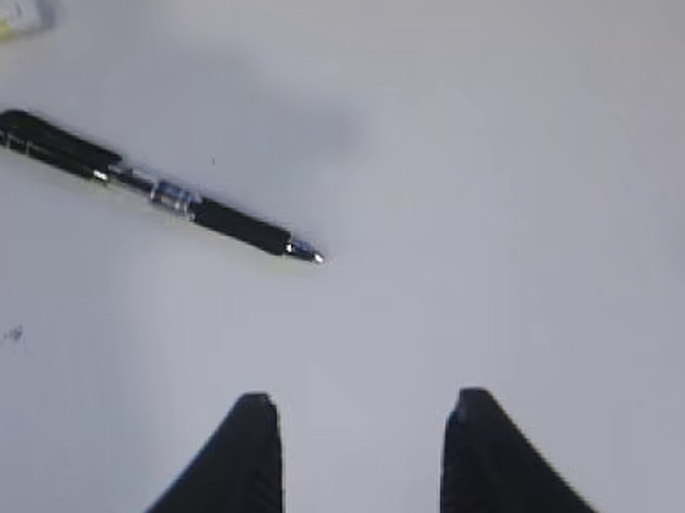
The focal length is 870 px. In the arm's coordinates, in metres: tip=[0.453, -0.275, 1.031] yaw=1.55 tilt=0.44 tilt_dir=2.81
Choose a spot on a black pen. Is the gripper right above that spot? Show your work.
Black pen: pixel (22, 134)
Where the gripper would land: (265, 290)
Offset right in the picture ≈ -0.093 m
Offset up in the picture ≈ 0.062 m
Picture right, in the arm's axes = (cos(yaw), sin(yaw)) = (cos(1.55), sin(1.55)) = (0.021, 1.000)
Picture up, in the arm's axes = (-sin(yaw), cos(yaw)) = (-1.000, 0.021)
Move = offset right × picture right + offset up × picture up = -0.093 × (0.021, 1.000) + 0.062 × (-1.000, 0.021) = (-0.064, -0.092) m
New position = tip + move = (0.453, -0.275) + (-0.064, -0.092) = (0.389, -0.367) m
Length of the move = √((-0.064)² + (-0.092)²) = 0.112 m
Lined up (within 0.02 m)? 0.112 ≥ 0.02, so no
